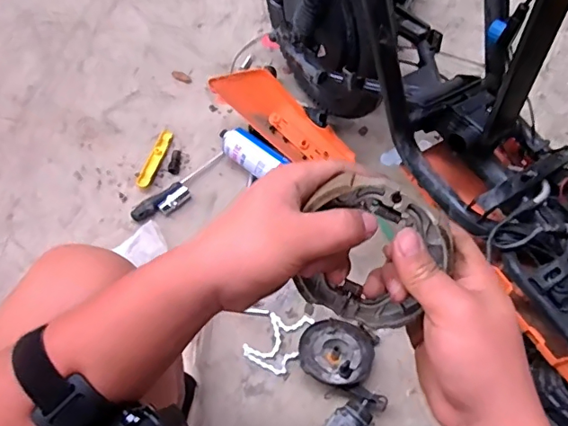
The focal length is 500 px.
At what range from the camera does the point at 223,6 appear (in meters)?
1.355

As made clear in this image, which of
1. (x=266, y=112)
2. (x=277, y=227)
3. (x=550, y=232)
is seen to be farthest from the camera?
(x=266, y=112)

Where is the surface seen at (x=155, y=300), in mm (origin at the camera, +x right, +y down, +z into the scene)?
(-79, 54, 314)

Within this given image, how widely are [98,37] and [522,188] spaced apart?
43.80 inches

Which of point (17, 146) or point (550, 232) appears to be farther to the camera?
point (17, 146)

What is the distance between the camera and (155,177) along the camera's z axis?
3.606ft

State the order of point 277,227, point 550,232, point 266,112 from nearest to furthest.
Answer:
point 277,227 < point 550,232 < point 266,112

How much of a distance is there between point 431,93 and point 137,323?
2.059 ft

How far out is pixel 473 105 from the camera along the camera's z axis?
2.407 feet

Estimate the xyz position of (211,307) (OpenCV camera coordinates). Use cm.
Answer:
(-4.6, 6.1, 32.3)

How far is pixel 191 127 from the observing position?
3.814 feet

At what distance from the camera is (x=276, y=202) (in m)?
0.312

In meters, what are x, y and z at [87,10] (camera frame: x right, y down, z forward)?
(-0.524, -0.543, 1.373)

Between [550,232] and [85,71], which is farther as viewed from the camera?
[85,71]

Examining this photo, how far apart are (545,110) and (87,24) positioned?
3.826ft

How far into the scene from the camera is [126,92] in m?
1.233

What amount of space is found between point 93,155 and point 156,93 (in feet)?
0.712

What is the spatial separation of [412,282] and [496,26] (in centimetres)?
58.4

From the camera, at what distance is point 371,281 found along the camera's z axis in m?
0.332

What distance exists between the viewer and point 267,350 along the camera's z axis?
2.992 feet

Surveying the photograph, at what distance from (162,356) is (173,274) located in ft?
0.181

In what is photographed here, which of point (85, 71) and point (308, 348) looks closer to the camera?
point (308, 348)

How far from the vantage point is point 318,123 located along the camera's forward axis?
1.088m
